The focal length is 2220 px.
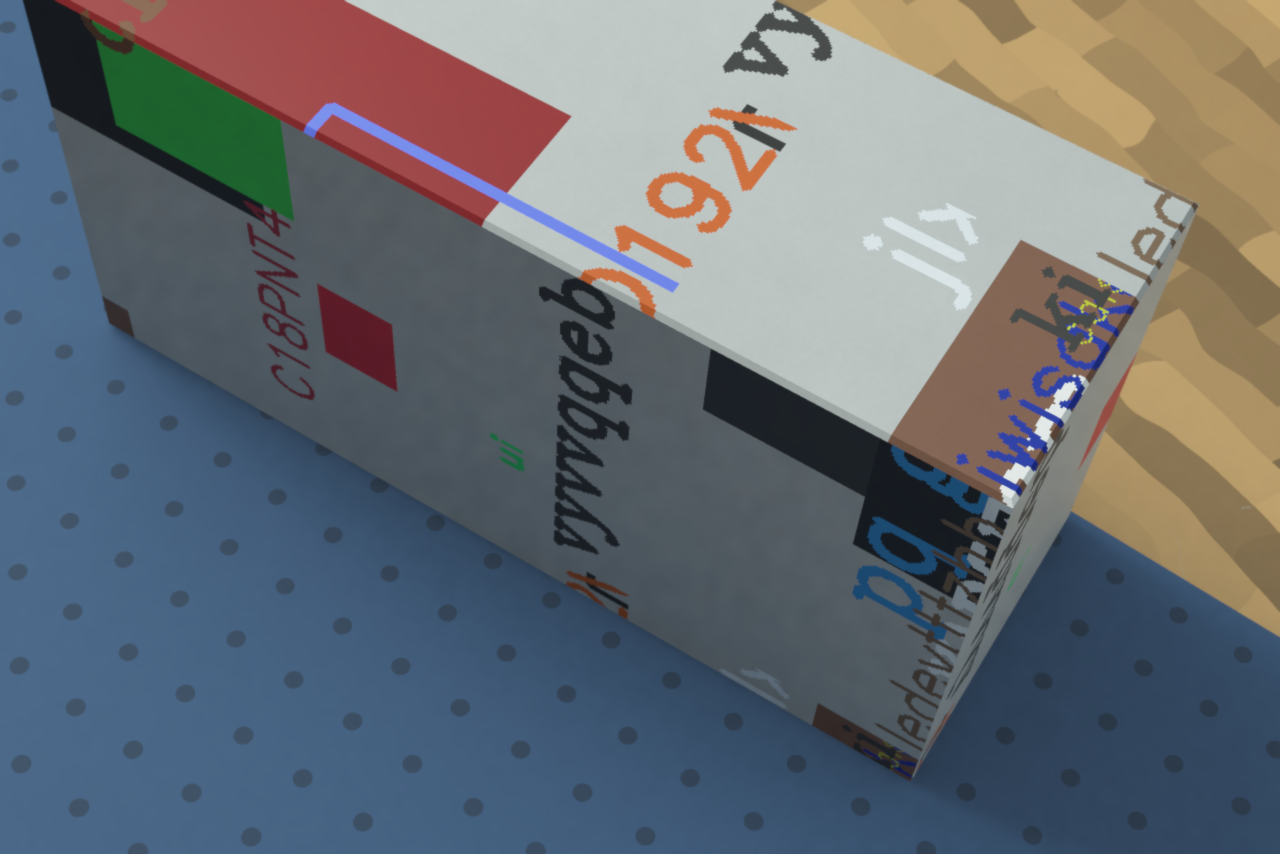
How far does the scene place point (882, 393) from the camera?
0.305m

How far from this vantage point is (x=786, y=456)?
1.045ft

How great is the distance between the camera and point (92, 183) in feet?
1.234

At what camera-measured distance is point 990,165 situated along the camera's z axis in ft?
1.074

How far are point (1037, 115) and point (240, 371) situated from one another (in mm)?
172

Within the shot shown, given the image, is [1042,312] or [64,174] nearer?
[1042,312]

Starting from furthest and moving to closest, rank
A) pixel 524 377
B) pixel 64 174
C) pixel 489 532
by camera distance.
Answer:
1. pixel 64 174
2. pixel 489 532
3. pixel 524 377

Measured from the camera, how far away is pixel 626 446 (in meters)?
0.342

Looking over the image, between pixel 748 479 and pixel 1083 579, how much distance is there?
95 mm

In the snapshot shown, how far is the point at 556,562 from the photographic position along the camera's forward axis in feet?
1.267

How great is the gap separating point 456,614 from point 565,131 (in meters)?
0.100

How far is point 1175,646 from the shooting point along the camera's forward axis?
391mm

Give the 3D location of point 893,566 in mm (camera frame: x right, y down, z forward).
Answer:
(37, 20, 325)

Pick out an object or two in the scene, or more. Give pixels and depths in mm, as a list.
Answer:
- box (638, 303): 311 mm

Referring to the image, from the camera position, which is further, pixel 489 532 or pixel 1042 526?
pixel 489 532

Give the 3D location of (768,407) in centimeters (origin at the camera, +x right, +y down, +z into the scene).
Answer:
(1.8, -0.3, 31.2)

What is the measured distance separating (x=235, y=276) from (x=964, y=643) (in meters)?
0.136

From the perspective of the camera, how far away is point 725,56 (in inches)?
13.24
